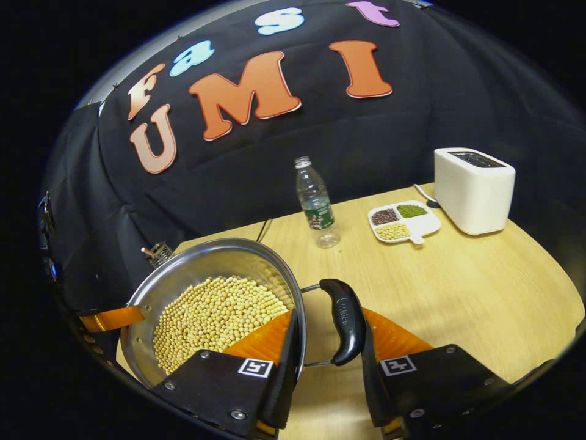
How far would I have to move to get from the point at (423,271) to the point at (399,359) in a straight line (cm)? 28.1 cm.
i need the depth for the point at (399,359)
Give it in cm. 5.4 cm.
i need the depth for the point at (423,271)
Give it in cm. 26.9 cm.
